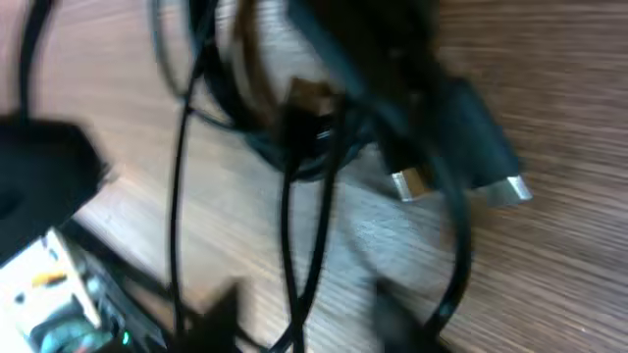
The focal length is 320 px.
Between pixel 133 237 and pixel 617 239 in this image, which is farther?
pixel 133 237

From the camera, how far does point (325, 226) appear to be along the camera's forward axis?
12.2 cm

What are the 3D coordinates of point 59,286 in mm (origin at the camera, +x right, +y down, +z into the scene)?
(-1465, 648, 1834)

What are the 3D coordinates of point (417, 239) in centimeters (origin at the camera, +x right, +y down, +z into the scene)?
(3.5, 2.1, 10.6)

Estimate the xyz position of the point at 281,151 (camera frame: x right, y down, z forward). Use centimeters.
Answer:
(-1.1, -0.9, 11.8)

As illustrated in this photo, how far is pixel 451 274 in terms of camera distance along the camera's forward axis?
102mm

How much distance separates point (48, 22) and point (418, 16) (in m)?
0.297

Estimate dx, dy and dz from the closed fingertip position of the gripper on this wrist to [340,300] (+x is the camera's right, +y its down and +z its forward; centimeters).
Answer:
(1.4, 2.2, 4.9)

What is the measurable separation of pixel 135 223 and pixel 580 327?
0.317 m

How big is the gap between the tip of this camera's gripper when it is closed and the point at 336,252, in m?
0.040

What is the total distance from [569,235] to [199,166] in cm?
16.3

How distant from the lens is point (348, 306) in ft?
0.466

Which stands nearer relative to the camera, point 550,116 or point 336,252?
point 550,116

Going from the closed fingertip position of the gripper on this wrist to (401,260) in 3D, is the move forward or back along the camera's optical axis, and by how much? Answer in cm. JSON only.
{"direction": "forward", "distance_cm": 1.9}

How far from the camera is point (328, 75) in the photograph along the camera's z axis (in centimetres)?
10.4

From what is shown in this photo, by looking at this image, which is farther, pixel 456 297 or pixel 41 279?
pixel 41 279

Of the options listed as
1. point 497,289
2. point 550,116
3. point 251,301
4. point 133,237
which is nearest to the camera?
point 550,116

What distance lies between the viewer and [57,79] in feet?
0.937

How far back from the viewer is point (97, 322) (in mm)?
1944

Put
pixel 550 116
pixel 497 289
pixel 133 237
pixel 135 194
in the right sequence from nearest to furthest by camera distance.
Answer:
pixel 550 116, pixel 497 289, pixel 135 194, pixel 133 237

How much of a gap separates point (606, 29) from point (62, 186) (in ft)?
0.398

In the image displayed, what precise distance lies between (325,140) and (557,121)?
0.062m

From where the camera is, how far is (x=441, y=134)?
0.075m

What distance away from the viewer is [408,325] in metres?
0.064

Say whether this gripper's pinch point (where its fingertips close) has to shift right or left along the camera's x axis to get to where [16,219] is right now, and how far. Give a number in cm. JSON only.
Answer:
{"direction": "left", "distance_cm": 7.1}

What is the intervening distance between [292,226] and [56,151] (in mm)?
94

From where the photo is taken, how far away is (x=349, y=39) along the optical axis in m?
0.069
